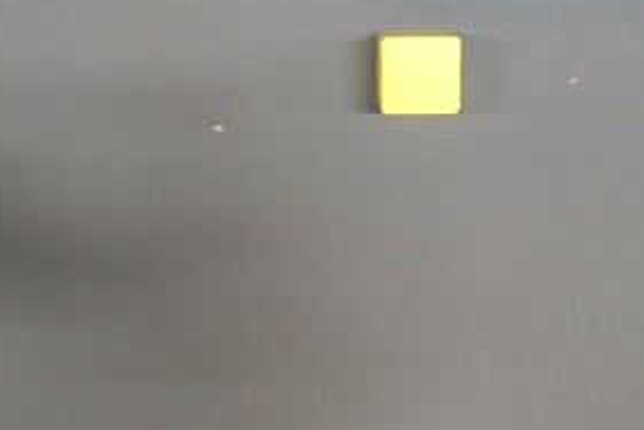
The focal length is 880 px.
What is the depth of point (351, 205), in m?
0.63
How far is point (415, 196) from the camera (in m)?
0.63
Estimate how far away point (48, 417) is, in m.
0.66
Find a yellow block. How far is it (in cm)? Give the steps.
Position in the image: (422, 64)
Endpoints: (378, 73), (460, 73)
Apparent size = 460 - 378 = 82 px
Real size ≈ 5.2 cm
Distance = focal length × real size / apparent size = 880 × 5.2 / 82 = 55.8 cm
